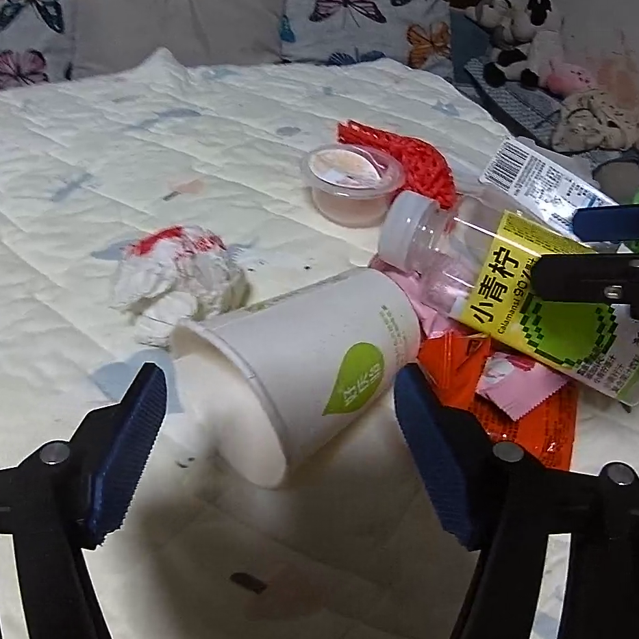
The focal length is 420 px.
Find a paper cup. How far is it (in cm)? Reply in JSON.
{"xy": [276, 376], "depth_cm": 12.1}
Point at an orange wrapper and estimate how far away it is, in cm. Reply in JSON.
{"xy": [455, 357], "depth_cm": 15.7}
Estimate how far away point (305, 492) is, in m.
0.151
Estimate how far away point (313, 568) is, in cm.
12.7
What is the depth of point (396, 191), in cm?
26.4
